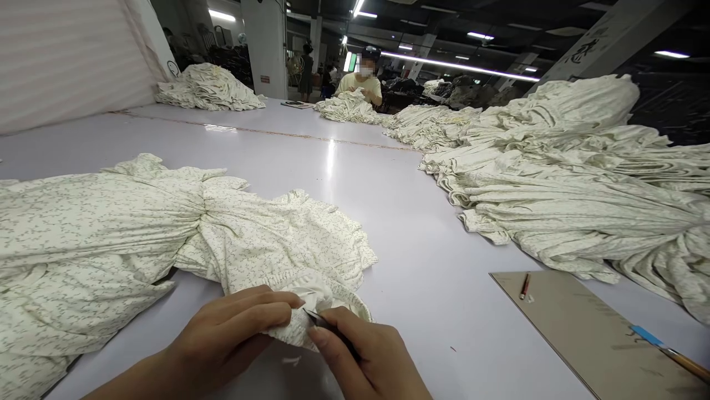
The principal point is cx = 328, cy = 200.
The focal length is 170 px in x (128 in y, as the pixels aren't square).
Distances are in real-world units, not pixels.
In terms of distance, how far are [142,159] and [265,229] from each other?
0.496 meters

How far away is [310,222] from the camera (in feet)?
1.140

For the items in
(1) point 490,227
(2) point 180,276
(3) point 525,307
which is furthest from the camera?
(1) point 490,227

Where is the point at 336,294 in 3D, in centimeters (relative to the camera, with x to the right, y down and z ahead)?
(1.3, 19.4, 26.8)

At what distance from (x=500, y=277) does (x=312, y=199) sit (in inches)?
20.42

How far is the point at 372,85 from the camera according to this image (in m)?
1.567

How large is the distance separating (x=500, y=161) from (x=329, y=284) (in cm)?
80.3

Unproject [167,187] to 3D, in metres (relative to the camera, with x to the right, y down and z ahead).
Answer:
(-0.259, -0.026, 0.278)

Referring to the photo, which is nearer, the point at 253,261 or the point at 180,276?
the point at 253,261

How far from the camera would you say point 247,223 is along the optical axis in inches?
12.26

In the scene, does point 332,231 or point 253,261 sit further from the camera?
point 332,231

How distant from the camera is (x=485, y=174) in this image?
0.587 metres

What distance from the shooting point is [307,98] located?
15.206 ft

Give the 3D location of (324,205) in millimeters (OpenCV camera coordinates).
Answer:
(-10, 20, 446)

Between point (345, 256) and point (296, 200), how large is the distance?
21.2 centimetres

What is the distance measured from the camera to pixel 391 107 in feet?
15.028

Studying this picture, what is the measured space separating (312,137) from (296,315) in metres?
1.015

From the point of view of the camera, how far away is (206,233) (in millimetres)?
306

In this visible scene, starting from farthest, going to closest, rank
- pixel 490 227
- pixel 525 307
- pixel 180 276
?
pixel 490 227 > pixel 525 307 > pixel 180 276

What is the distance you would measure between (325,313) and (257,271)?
14.9 cm

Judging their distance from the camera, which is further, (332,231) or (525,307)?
(525,307)

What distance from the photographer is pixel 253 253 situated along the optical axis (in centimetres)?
27.6

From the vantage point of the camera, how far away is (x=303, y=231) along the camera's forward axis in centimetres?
34.3
